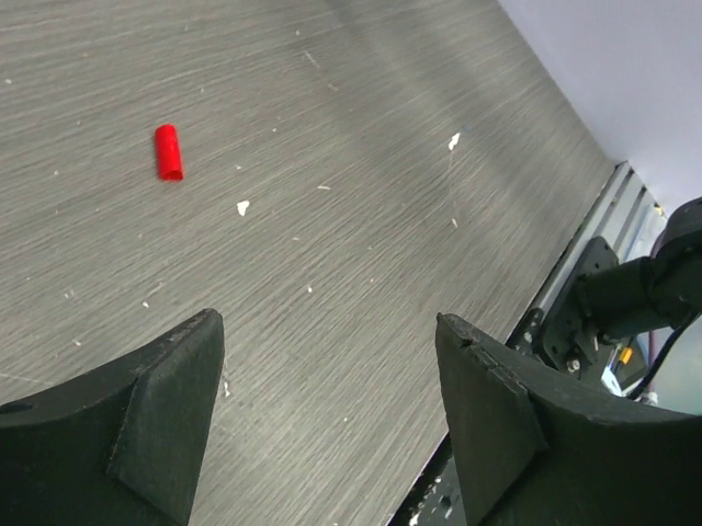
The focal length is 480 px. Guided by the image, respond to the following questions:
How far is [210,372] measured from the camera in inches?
5.18

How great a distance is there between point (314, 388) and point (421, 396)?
0.079m

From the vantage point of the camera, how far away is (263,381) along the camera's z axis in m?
0.247

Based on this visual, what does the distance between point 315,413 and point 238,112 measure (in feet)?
0.633

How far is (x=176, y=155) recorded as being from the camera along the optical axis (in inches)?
10.14

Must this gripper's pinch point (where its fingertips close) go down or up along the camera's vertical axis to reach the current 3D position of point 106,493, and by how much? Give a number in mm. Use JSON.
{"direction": "down", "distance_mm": 18}

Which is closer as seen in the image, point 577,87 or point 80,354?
point 80,354

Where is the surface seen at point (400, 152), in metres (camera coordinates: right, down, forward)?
(0.040, -0.089, 0.384)

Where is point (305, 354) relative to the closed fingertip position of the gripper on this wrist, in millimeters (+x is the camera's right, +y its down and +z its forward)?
(-19, 33, 119)

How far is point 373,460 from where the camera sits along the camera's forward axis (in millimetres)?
268

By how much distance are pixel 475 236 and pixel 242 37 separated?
9.28 inches

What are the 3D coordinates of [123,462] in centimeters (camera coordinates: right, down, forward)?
(-3.9, 3.4, 7.8)

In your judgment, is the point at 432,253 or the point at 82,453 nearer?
the point at 82,453

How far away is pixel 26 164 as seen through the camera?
21.9 centimetres

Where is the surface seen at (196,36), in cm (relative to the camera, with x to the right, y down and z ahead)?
(-10.1, -14.9, 30.8)

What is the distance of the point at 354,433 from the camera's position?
0.268 metres

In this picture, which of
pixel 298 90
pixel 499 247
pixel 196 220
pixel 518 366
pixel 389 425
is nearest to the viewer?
pixel 518 366

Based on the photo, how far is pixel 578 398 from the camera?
78 mm

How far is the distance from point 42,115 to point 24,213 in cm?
5.6

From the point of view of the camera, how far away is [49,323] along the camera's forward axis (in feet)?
0.660

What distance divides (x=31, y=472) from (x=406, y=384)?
0.860 ft

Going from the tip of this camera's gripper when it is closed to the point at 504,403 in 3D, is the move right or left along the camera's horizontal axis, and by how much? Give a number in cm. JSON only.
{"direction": "right", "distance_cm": 3.6}

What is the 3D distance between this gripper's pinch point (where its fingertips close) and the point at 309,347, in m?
0.127

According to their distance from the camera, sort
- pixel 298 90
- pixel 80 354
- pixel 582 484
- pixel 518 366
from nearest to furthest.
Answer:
pixel 582 484, pixel 518 366, pixel 80 354, pixel 298 90

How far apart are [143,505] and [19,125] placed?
216mm

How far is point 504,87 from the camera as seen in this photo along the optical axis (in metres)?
0.534

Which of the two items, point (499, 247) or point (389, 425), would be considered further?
point (499, 247)
